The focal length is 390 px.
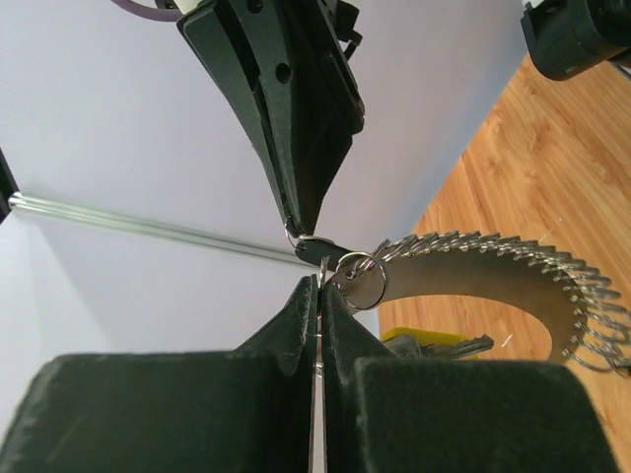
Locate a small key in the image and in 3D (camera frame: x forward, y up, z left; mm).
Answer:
(315, 249), at (197, -5, 3)

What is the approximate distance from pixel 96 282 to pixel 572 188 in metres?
0.93

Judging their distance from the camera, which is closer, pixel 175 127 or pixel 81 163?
pixel 175 127

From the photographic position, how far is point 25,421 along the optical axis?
0.03m

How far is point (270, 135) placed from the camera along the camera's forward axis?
0.652 ft

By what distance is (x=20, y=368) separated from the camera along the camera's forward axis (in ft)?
2.36

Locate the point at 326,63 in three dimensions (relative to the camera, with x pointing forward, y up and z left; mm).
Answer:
(211, 97, -3)

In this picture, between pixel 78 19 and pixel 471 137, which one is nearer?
pixel 78 19

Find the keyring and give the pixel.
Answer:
(385,283)

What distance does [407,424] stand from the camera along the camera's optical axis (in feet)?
0.10

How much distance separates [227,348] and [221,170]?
0.40 m

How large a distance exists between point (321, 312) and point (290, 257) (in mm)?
949

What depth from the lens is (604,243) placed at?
399 millimetres

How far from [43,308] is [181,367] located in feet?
3.16

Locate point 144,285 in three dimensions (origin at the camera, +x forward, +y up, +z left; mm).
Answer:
(898, -106, 415)

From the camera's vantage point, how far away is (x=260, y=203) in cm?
93.5

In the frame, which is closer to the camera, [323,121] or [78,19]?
[323,121]

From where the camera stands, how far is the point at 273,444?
4.7 centimetres

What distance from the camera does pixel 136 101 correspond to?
2.459 ft
